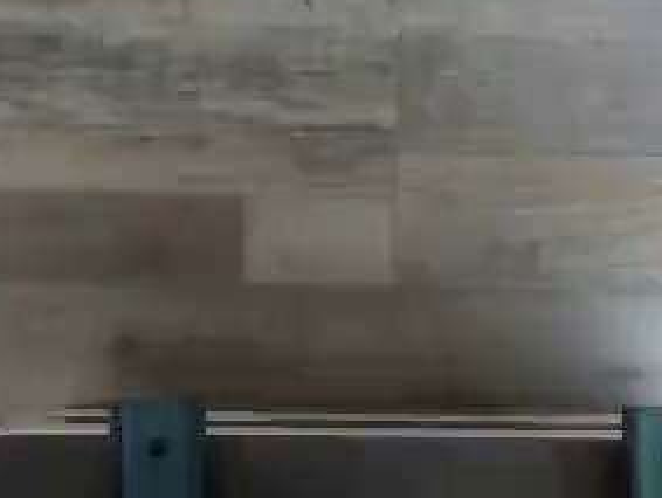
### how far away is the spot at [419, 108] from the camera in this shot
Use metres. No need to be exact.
The spot at [419, 108] sits about 0.99 metres away.

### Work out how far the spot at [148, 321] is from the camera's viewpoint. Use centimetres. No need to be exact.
It's 100 centimetres away.

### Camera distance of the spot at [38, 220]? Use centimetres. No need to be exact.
It's 100 centimetres away.

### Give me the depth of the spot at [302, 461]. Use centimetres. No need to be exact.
The depth is 67 centimetres.

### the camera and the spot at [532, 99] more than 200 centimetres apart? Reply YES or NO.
NO

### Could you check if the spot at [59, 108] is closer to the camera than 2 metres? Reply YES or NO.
YES

